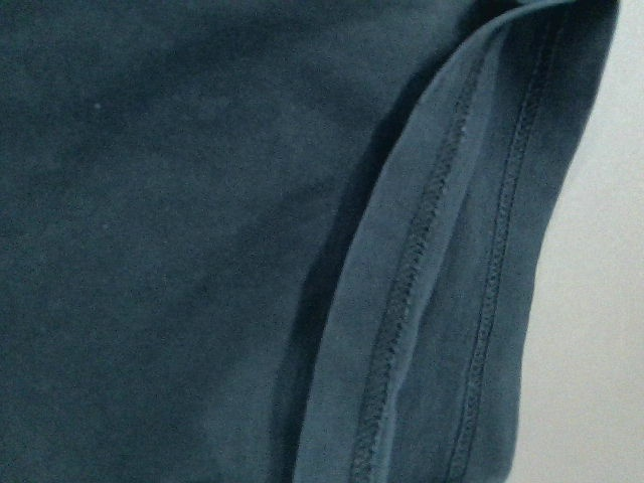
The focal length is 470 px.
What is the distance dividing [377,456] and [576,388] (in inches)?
3.62

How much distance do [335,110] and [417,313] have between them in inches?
2.49

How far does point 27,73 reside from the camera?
116 millimetres

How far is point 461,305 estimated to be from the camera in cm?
14.7

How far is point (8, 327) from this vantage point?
118 mm

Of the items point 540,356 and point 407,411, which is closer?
point 407,411

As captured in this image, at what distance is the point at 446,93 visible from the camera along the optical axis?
0.14m

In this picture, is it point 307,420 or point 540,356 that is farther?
point 540,356

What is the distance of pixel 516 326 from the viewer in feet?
0.53

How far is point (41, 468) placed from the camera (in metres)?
0.12

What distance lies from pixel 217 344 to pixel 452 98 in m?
0.10

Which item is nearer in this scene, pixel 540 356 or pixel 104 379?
pixel 104 379

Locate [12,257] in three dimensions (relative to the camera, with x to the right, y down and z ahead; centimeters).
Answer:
(-7.9, 0.4, 11.8)

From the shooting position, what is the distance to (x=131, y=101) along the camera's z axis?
12.2cm

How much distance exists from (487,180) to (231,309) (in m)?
0.09

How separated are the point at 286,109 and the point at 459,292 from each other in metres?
0.08

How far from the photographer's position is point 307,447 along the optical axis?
133 mm

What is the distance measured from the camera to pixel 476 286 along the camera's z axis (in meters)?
0.15

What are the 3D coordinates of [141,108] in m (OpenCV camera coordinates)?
(-0.048, -0.035, 0.122)

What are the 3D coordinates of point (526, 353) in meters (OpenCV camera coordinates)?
(0.074, 0.042, 0.170)

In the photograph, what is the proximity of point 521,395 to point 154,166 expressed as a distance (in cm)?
14.9
